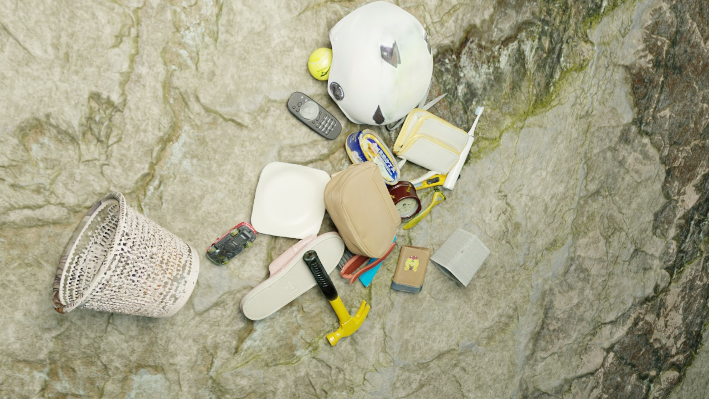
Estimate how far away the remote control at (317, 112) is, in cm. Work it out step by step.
Opposite edges: (289, 97), (339, 134)
Actual size across the view ≈ 13.2 cm
Size in pixels = √((339 - 289)² + (134 - 97)²) = 62 px
Focal length ≈ 510 px
Depth = focal length · actual size / size in pixels = 510 · 13.2 / 62 = 108.6 cm
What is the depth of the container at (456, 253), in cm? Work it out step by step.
Opposite edges: (478, 238), (445, 274)
Actual size across the view ≈ 12.5 cm
Size in pixels = √((478 - 445)² + (274 - 238)²) = 49 px
Depth = focal length · actual size / size in pixels = 510 · 12.5 / 49 = 130.1 cm
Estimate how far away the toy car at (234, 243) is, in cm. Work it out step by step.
Opposite edges: (210, 260), (253, 227)
Actual size across the view ≈ 11.4 cm
Size in pixels = √((253 - 210)² + (260 - 227)²) = 54 px
Depth = focal length · actual size / size in pixels = 510 · 11.4 / 54 = 107.7 cm
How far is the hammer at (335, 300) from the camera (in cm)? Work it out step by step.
Opposite edges: (309, 250), (336, 343)
Actual size across the view ≈ 22.3 cm
Size in pixels = √((336 - 309)² + (343 - 250)²) = 97 px
Depth = focal length · actual size / size in pixels = 510 · 22.3 / 97 = 117.2 cm
